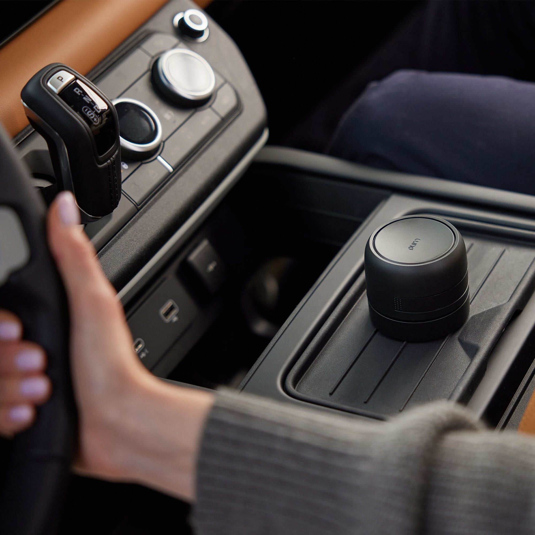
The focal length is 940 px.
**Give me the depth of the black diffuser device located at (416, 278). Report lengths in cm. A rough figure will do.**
about 58 cm

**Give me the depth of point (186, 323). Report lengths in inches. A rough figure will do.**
about 30 in

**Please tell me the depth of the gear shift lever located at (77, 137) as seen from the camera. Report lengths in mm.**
about 574 mm

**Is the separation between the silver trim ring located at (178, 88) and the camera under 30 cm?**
no

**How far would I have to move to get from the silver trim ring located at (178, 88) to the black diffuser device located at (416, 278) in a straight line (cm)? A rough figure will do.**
about 25 cm

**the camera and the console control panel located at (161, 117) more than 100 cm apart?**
no

